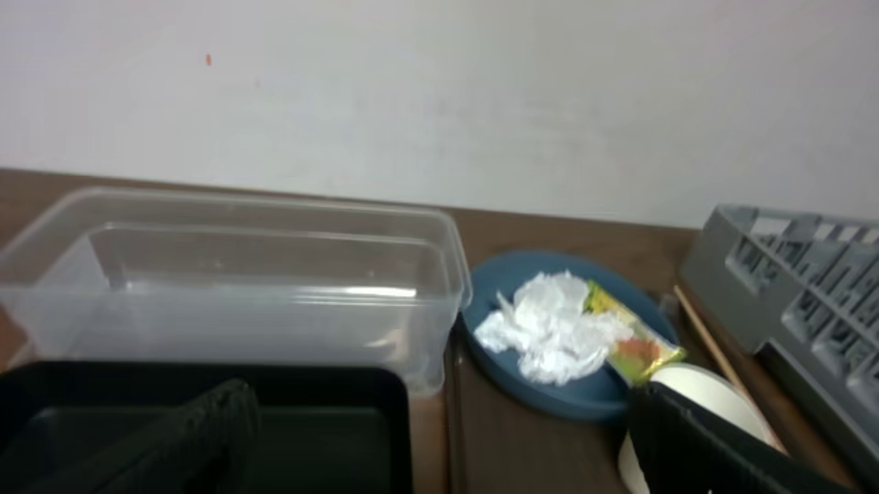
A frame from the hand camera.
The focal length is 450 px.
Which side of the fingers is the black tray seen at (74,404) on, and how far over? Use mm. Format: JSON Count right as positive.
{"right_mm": -263}

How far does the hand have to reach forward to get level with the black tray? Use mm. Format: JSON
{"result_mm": 162}

